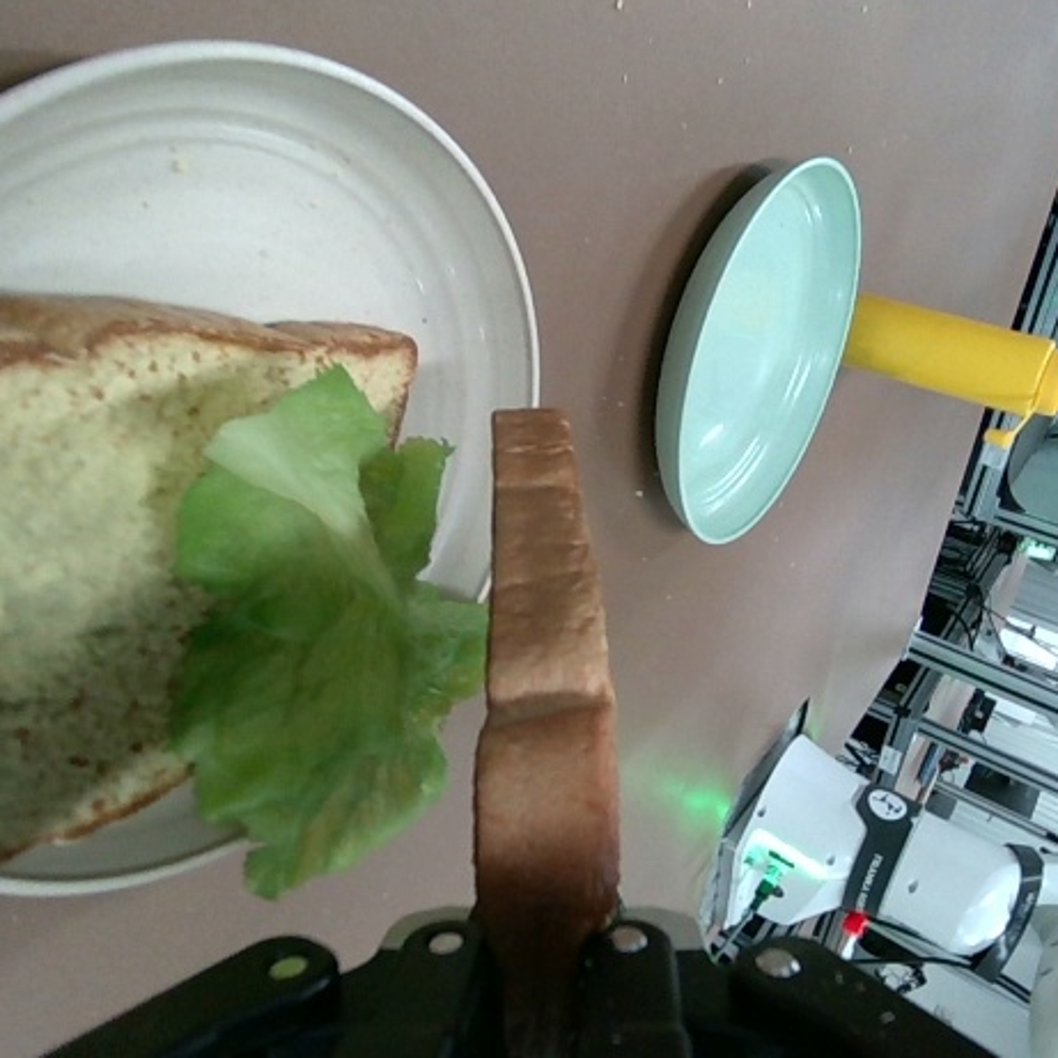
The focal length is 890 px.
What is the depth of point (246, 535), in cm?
18.6
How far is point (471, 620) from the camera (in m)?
0.21
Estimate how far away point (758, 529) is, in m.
0.62
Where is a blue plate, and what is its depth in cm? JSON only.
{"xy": [756, 343], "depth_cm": 47.4}
